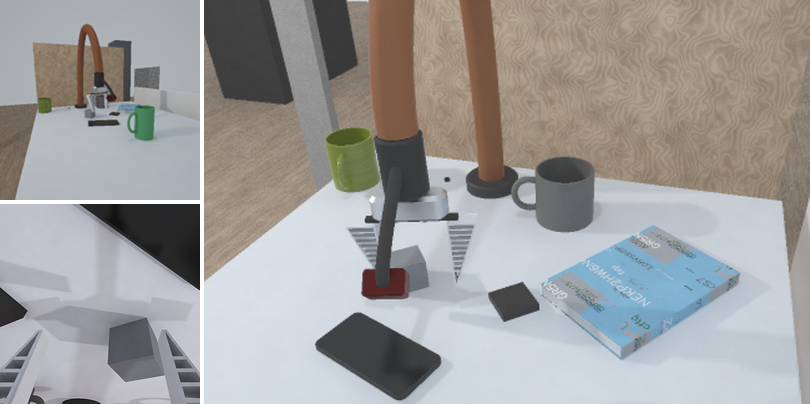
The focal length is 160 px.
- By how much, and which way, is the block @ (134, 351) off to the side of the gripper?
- Right: 26 mm.
